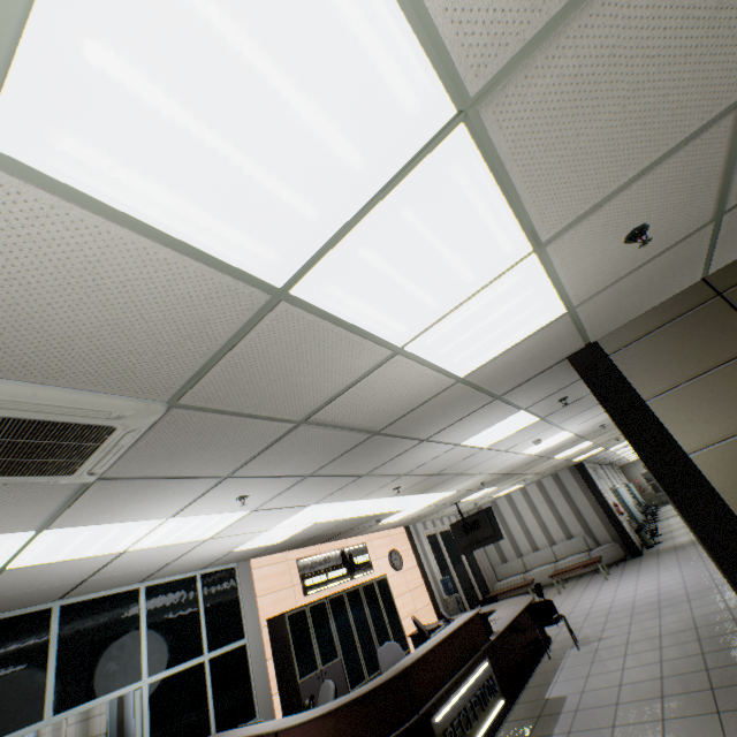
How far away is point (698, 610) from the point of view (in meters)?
6.04

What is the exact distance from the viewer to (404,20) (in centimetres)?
99

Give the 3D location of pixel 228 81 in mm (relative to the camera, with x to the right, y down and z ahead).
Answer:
(-370, -760, 975)

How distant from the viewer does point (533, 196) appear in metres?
1.69

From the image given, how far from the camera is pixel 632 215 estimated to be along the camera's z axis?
207 cm

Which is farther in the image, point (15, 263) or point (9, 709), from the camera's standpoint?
point (9, 709)

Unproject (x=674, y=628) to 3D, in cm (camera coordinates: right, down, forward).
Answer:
(478, 406, 576)

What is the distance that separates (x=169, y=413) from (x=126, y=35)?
5.86 feet

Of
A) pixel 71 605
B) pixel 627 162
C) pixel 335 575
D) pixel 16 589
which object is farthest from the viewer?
pixel 335 575

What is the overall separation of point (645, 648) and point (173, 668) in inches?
276

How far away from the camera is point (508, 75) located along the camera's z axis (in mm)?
1216

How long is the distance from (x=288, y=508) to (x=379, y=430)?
2.18 metres

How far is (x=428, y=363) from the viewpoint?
278 cm

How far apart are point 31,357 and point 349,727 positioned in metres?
4.45

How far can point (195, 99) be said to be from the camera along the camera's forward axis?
0.98 meters

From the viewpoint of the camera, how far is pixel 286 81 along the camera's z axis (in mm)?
1017

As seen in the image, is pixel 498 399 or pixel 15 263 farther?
pixel 498 399

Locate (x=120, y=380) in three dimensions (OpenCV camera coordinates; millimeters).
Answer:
(-1205, 59, 1790)

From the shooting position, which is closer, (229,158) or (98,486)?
(229,158)

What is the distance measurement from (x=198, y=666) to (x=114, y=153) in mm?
7316

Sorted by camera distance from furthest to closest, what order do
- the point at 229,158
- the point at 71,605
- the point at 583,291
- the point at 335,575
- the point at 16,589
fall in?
the point at 335,575 > the point at 71,605 > the point at 16,589 > the point at 583,291 > the point at 229,158

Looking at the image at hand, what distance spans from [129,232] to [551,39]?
1.48 m

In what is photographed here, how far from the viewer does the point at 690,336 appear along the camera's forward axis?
10.2 ft
